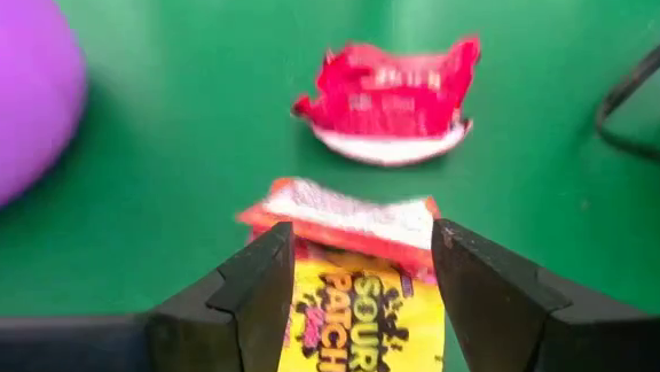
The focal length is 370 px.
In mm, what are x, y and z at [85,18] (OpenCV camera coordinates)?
(-160, -109, 237)

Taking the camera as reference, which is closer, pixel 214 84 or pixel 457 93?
pixel 457 93

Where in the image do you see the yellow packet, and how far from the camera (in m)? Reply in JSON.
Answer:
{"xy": [354, 317], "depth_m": 0.143}

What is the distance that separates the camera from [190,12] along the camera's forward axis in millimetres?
240

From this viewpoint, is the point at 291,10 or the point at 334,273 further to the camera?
the point at 291,10

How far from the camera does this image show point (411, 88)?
0.179m

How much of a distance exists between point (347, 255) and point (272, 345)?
71mm

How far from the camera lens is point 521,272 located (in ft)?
0.235

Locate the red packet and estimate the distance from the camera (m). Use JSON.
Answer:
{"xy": [386, 83], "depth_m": 0.180}

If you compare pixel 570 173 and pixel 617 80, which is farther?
pixel 617 80

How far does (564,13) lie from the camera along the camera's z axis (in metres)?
0.243

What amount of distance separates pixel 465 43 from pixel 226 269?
169 millimetres

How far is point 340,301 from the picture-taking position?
0.145 metres

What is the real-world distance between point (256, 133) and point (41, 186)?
109 mm

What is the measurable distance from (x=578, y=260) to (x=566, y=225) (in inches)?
0.65

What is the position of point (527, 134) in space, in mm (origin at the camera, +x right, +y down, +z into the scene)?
(106, -27, 199)

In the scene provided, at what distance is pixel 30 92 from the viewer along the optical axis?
0.458 feet

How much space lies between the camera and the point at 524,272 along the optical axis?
72mm

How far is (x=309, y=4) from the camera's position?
0.800 feet
